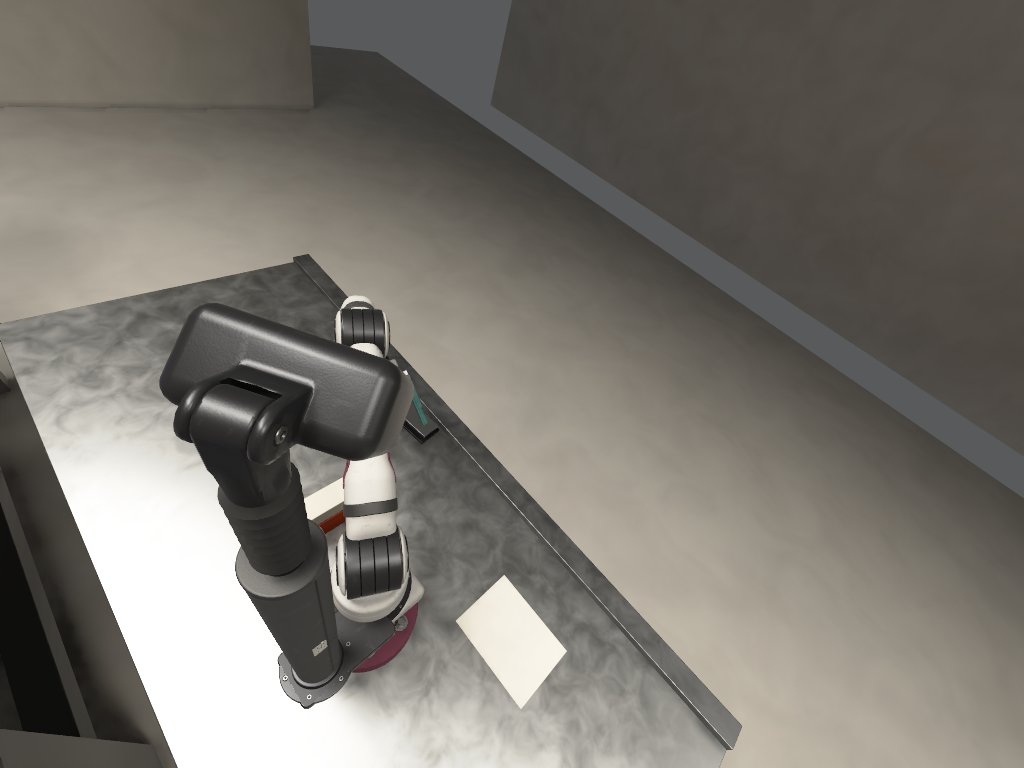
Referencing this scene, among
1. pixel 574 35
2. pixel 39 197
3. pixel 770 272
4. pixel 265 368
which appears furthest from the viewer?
pixel 574 35

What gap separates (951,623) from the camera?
215.8cm

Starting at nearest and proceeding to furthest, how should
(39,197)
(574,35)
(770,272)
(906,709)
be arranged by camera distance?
(906,709), (39,197), (770,272), (574,35)

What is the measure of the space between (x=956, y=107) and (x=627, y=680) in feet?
14.64

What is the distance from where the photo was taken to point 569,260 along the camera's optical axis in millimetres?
3539

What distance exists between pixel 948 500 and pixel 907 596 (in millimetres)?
1104

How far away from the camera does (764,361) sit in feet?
10.93

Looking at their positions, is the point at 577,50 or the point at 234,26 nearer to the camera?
the point at 234,26

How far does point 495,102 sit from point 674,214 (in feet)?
9.74

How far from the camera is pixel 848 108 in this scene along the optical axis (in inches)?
133.10

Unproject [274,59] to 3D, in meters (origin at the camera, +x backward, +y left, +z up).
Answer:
(-3.641, 2.049, 2.799)

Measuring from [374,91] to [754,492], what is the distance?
5.57 meters

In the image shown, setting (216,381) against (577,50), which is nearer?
(216,381)

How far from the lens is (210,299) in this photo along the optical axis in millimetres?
1130

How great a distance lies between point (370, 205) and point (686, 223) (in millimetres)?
3287

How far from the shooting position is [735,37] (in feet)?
12.12

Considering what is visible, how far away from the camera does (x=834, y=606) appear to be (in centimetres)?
203.5

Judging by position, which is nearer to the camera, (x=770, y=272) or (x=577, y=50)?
(x=770, y=272)

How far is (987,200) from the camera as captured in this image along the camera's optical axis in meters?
3.07

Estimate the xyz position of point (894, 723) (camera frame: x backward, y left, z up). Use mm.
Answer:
(-1745, -1581, -1404)

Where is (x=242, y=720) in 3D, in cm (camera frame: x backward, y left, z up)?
(-62.6, 40.0, -49.9)

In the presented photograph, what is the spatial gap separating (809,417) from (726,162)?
263.3cm

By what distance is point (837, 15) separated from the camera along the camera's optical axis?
3.23 meters
